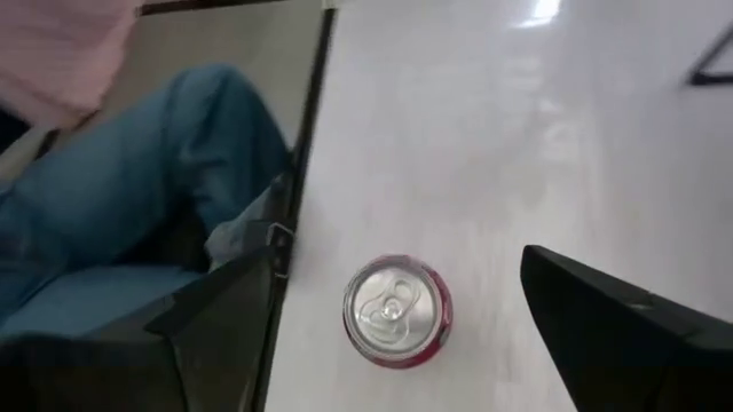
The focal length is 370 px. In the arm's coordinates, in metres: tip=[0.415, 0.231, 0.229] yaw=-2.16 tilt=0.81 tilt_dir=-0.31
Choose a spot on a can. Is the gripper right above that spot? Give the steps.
Can: at (399, 309)
Where the gripper would land: (437, 312)
Error right in the picture ~ -0.021 m
Error up in the picture ~ 0.001 m
Picture right, in the arm's axes = (cos(yaw), sin(yaw)) = (cos(-2.16), sin(-2.16)) = (-0.556, -0.831)
Picture up, in the arm's axes = (-sin(yaw), cos(yaw)) = (0.831, -0.556)
Move = error right * picture right + error up * picture up = -0.021 * (-0.556, -0.831) + 0.001 * (0.831, -0.556) = (0.013, 0.017) m
Target = tip + move = (0.415, 0.231) + (0.013, 0.017) = (0.428, 0.248) m
Length of the move = sqrt(0.013**2 + 0.017**2) = 0.021 m
Lined up (within 0.02 m)? 0.021 >= 0.02, so no
